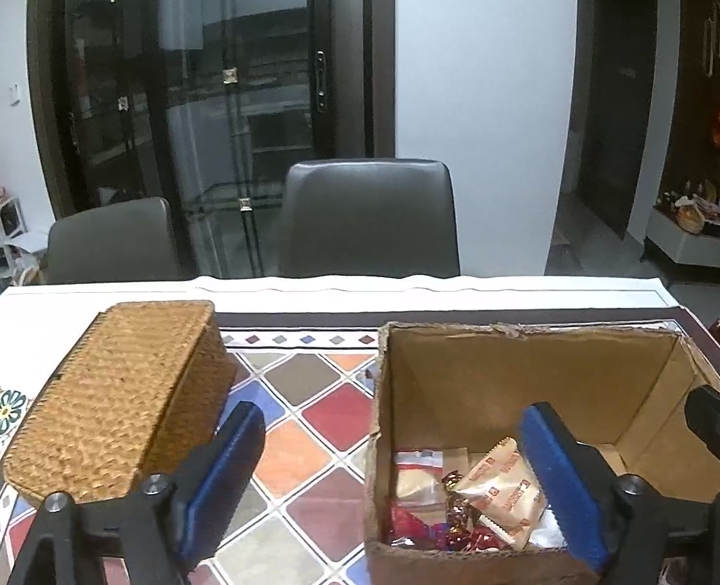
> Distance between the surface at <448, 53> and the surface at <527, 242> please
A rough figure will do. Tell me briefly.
I get 750 mm.
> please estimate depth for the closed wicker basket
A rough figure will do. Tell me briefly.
279 mm from the camera.
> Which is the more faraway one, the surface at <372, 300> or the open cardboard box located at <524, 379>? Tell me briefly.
The surface at <372, 300>, I'd say.
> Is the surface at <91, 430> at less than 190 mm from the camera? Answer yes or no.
No
